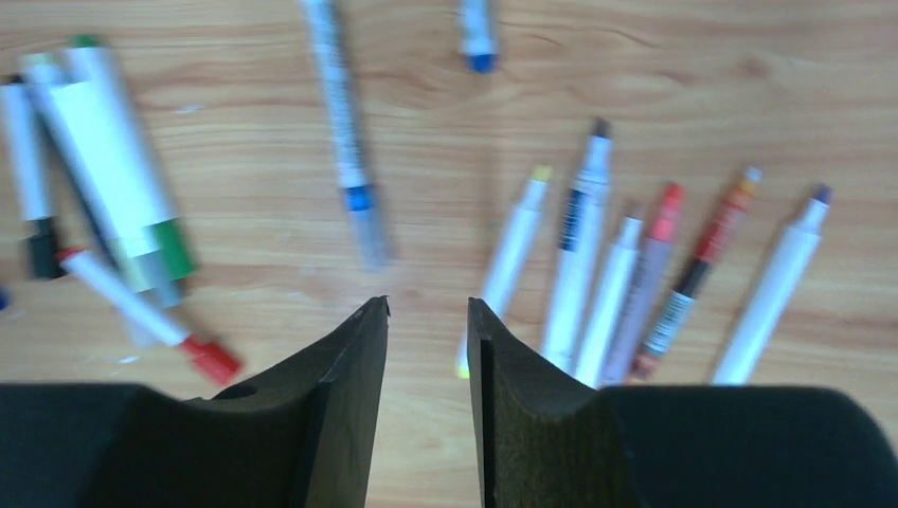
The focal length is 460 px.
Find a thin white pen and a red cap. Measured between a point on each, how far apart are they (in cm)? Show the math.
Thin white pen: pixel (581, 235), depth ≈ 21.0 cm
Red cap: pixel (213, 360), depth ≈ 24.6 cm
Offset in the image plane ≈ 20.0 cm
Depth offset = 24.6 - 21.0 = 3.6 cm
Total distance = sqrt(offset in the image plane^2 + depth offset^2) = sqrt(20.0^2 + 3.6^2) = 20.3 cm
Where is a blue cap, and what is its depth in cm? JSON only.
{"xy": [481, 62], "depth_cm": 19.5}
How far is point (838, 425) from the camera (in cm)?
3.2
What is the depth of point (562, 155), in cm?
20.9
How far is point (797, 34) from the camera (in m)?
0.187
